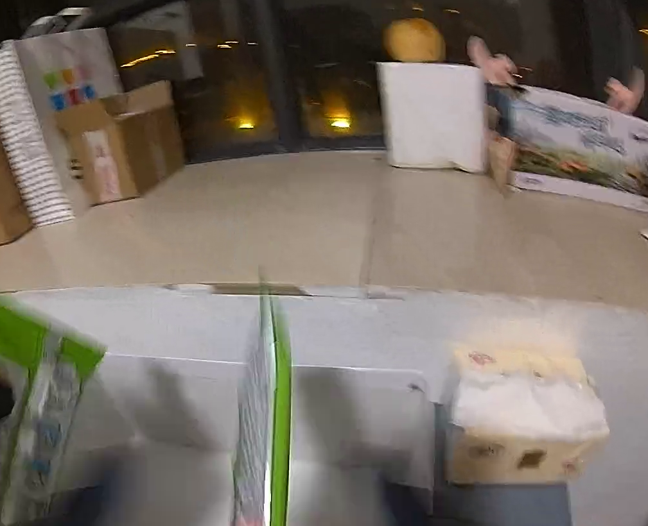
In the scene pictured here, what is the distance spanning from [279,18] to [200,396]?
745 mm

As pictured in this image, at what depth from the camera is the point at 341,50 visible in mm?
734

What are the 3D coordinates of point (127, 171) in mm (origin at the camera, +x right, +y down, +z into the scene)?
(-346, -183, 650)

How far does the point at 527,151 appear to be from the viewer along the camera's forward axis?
51.8 centimetres

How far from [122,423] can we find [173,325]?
11.4cm

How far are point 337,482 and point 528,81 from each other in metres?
0.782

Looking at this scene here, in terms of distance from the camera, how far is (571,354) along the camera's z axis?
0.313 metres

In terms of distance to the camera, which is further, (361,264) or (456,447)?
(361,264)

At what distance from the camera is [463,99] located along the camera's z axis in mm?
561

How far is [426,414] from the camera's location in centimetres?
22.6

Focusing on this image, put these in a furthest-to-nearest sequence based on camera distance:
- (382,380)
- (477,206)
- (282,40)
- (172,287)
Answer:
(282,40) > (477,206) > (172,287) > (382,380)

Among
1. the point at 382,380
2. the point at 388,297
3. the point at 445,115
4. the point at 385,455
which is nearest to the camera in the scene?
the point at 382,380

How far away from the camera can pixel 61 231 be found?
1.931 ft

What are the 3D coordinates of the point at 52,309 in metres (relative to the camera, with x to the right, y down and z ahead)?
(-0.333, 0.045, 0.405)

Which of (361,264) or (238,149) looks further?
(238,149)

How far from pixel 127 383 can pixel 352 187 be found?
16.03 inches

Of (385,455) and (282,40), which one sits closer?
(385,455)

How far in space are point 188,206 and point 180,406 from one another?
35.7cm

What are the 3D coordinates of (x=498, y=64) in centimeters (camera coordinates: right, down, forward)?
(33.5, -37.9, 61.7)

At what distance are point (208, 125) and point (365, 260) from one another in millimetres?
641

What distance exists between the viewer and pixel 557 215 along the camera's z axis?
46.8 cm

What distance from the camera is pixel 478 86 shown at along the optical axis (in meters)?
0.545

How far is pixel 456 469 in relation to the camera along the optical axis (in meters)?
0.277
